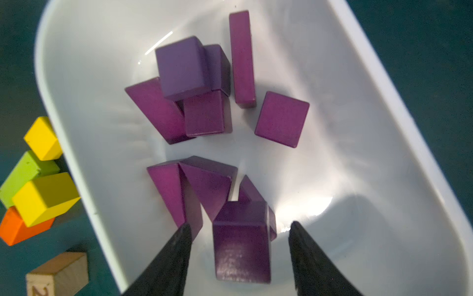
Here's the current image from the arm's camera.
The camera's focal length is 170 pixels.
Query: What left-right shift would put the TCP in line with the bin at <358, 128>? Report lengths in centimeters.
Result: right by 7.0
Query: How far forward of the tool tip is the bin at <358, 128>, along the tool axis? Report lengths in centimeters. Leave out the unit.
Result: 2.7
Query: my fingertips and the purple block at <241, 246>: how far apart? Report lengths in centimeters. Leave out the unit.
Result: 1.0
